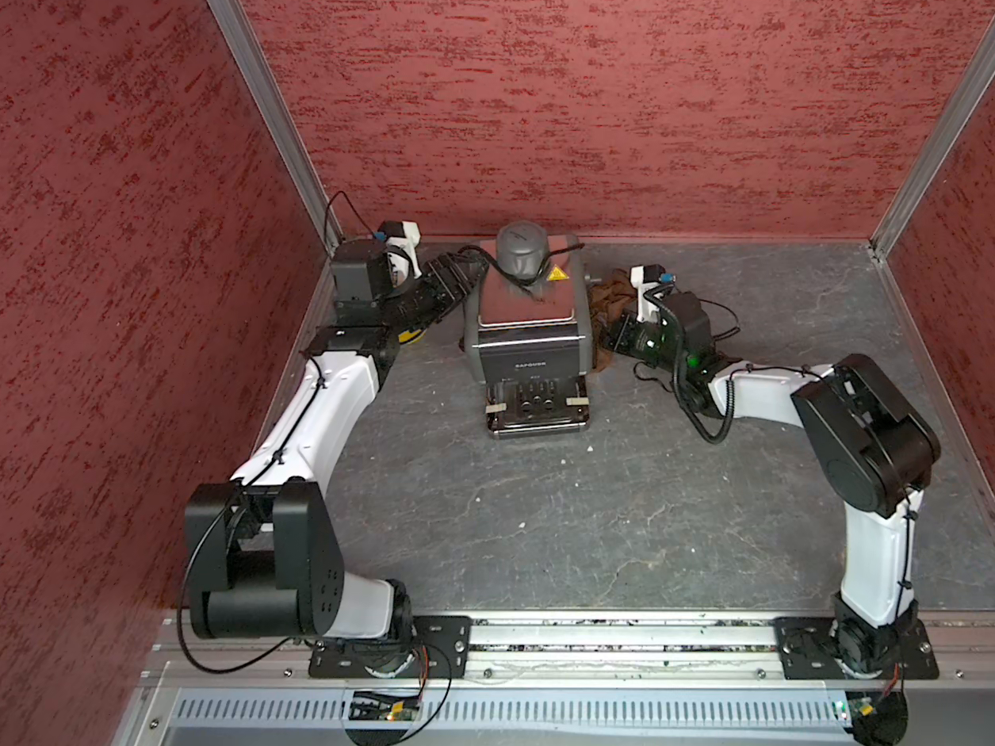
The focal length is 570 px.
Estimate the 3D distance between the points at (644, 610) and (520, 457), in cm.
28.7
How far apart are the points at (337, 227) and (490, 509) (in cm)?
72.1
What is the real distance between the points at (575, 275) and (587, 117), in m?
0.355
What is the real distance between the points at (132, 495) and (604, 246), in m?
0.870
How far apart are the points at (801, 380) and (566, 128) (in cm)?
65.6
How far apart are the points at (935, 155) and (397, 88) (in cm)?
99.7
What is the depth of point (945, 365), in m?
1.070
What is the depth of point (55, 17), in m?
0.610
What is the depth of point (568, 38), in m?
0.913
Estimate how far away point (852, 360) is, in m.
0.579
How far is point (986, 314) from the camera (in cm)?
95.5
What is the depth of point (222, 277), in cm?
89.7
